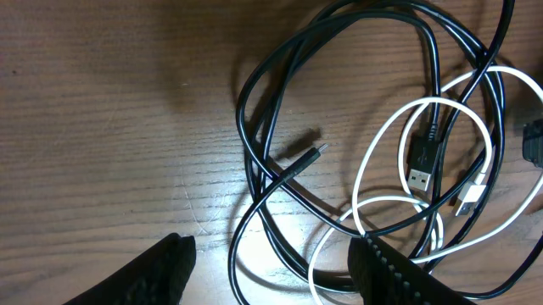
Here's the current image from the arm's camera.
Give me the depth of point (268, 21). I need it in millimetres. No need to be exact. Write numbers in words. one hundred forty-three millimetres
So how far is point (431, 52) from point (415, 63)? I need it in millimetres. No need to be exact. Write numbers in words. ten millimetres
Camera-to-point (288, 257) range? I need it in millimetres. No need to be exact. Write numbers in words. one hundred eighty-six millimetres
depth of point (306, 134)
I need it in millimetres. No need to be exact. Write numbers in words. one hundred sixty-five millimetres
What's the spatial distance between point (305, 109) and point (268, 21)? I need it in millimetres. No need to be exact. Write numbers in words. fifty-one millimetres
